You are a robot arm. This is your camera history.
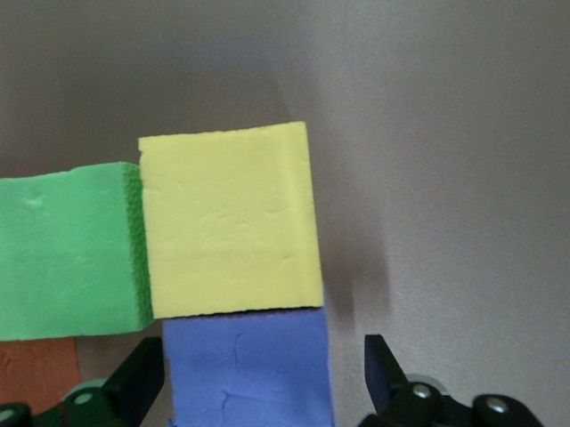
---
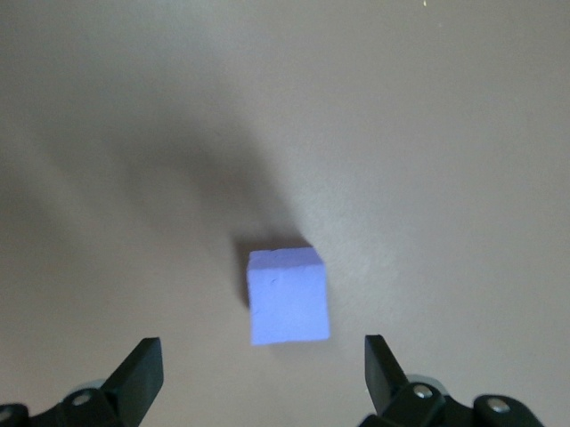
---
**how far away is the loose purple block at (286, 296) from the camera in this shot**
25.7 cm

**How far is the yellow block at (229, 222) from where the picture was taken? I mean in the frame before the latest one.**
11.8 cm

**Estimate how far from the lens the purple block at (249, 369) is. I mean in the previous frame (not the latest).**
12.0 cm

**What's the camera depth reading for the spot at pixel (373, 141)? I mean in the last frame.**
30.4 cm

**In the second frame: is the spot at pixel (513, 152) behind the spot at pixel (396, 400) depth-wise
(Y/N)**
Y

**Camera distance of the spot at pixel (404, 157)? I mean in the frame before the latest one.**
17.4 cm

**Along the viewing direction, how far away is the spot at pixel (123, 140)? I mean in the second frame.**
29.1 cm

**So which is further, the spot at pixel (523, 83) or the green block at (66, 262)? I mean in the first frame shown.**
the spot at pixel (523, 83)

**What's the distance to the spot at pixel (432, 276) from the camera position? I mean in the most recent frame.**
32.1 cm

